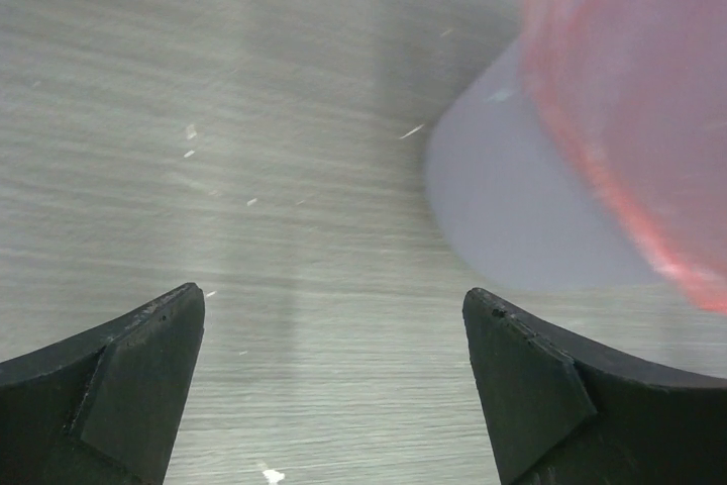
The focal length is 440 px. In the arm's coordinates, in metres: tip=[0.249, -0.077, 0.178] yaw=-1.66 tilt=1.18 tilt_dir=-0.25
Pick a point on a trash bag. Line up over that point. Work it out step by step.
Trash bag: at (644, 70)
Where the gripper would land: (250, 333)
Offset right in the picture ≈ 0.131 m
Offset up in the picture ≈ 0.101 m
Picture right, in the arm's axes = (cos(yaw), sin(yaw)) = (cos(-1.66), sin(-1.66)) = (-0.089, -0.996)
Picture up, in the arm's axes = (-sin(yaw), cos(yaw)) = (0.996, -0.089)
Move = offset right × picture right + offset up × picture up = 0.131 × (-0.089, -0.996) + 0.101 × (0.996, -0.089) = (0.089, -0.139) m
New position = tip + move = (0.249, -0.077) + (0.089, -0.139) = (0.338, -0.216) m
Distance to move = √(0.089² + (-0.139)²) = 0.165 m
Lined up already (within 0.02 m)? 0.165 ≥ 0.02, so no
